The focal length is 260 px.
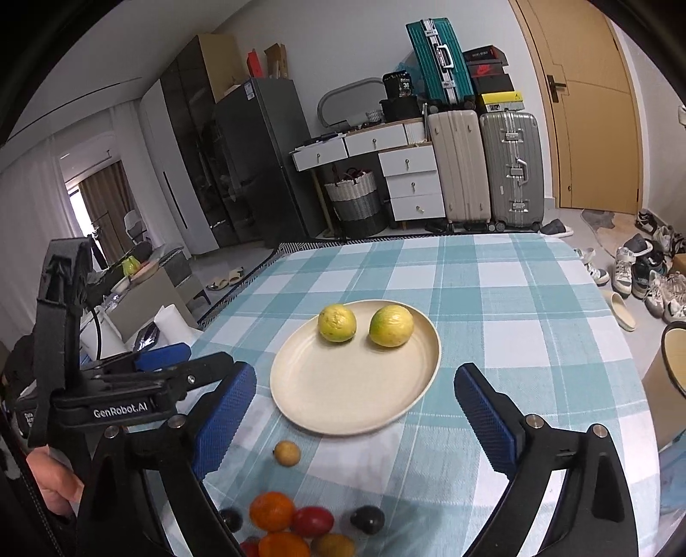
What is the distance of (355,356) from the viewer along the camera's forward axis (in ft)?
0.917

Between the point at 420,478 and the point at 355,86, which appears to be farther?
the point at 355,86

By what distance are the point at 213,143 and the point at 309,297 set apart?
2138mm

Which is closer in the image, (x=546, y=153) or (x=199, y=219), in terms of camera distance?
(x=546, y=153)

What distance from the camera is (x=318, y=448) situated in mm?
201

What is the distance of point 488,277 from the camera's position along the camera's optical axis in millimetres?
332

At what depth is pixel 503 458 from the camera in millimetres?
61

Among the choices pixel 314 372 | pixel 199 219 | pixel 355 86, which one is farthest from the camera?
pixel 199 219

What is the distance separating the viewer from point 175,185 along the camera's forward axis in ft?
6.930

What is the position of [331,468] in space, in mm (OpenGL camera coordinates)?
(-20, -141, -181)

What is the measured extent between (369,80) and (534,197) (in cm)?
127.2

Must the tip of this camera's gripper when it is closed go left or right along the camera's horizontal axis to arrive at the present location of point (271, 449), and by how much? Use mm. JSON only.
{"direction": "left", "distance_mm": 80}

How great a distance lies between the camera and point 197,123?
63.77 inches

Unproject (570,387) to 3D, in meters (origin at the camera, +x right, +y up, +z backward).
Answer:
(0.192, -0.082, -0.165)

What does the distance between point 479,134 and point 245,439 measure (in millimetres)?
1448

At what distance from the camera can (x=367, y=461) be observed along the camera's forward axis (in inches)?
7.10

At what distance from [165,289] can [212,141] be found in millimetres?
1553

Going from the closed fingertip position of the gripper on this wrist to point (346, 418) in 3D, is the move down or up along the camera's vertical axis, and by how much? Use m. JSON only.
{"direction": "down", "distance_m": 0.072}

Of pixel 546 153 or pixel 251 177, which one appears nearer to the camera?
pixel 546 153

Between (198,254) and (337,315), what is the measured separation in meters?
2.953

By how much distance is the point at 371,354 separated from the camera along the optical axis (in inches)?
10.85

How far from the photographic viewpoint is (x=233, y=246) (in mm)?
2449

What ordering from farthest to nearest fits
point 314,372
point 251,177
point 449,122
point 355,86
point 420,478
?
point 251,177
point 355,86
point 449,122
point 314,372
point 420,478

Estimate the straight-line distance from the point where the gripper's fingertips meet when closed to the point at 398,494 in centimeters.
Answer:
11.4

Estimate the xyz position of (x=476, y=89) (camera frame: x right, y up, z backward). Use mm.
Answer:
(637, 1094, -956)

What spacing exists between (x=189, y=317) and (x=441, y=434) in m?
1.173

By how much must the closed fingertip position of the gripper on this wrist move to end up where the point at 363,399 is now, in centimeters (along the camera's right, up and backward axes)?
(0.7, -6.0, -10.2)
